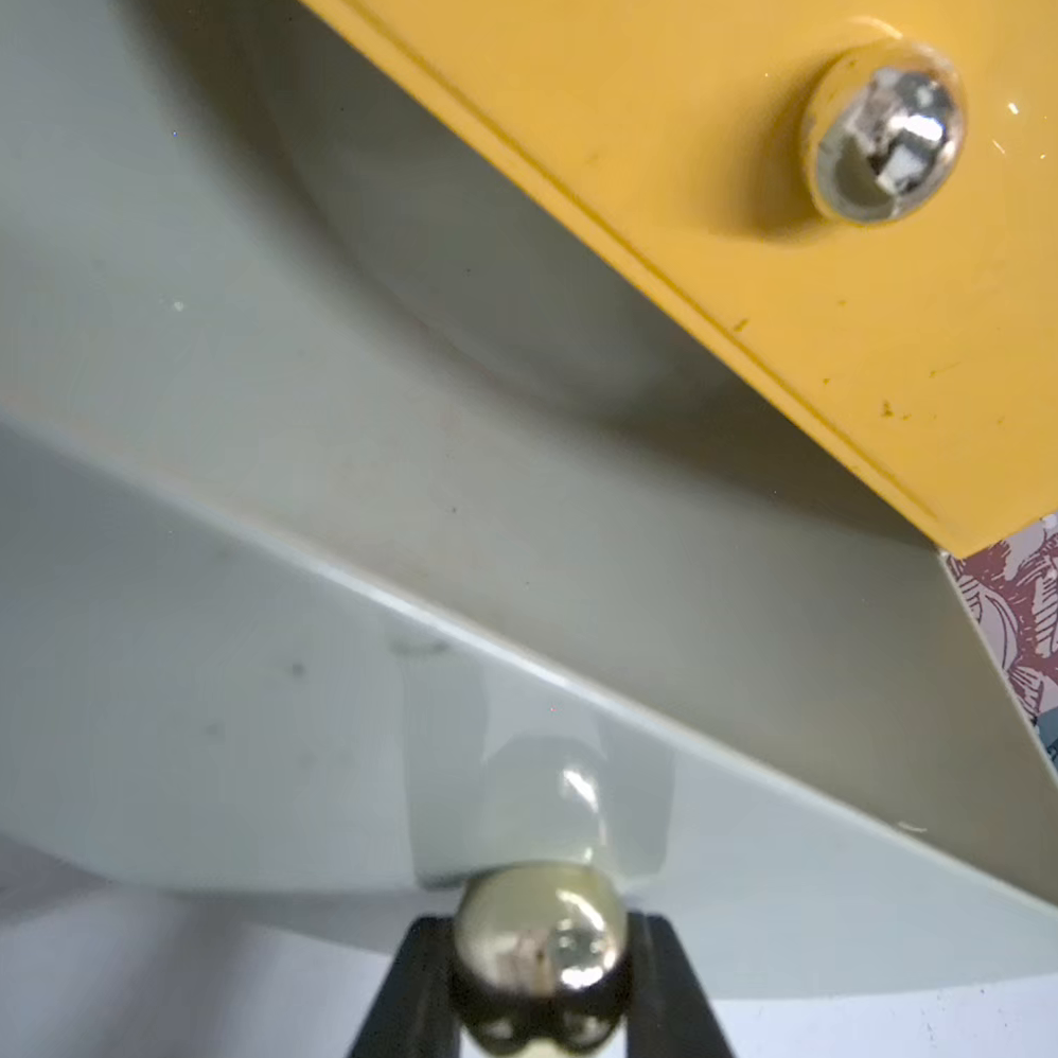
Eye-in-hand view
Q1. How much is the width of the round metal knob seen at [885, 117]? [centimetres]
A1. Maybe 2.1 cm.

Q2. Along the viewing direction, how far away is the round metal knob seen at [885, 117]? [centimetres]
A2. Estimated at 9.7 cm.

